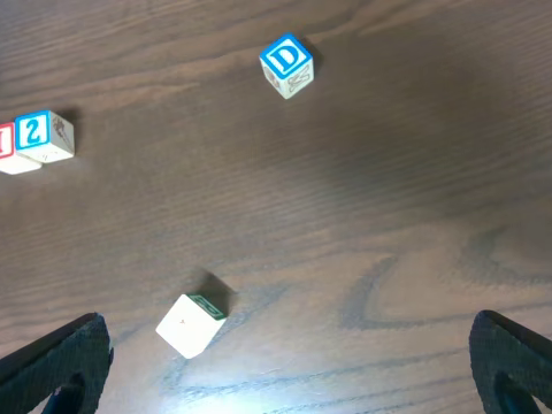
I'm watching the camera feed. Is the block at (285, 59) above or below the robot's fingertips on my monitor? Above
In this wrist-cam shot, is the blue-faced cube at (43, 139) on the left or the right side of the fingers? Left
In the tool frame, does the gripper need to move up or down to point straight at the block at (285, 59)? Up
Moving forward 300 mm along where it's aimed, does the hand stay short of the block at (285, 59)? No
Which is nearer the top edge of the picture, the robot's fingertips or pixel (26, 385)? The robot's fingertips
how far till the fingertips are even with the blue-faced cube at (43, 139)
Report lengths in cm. Approx. 20.6 cm
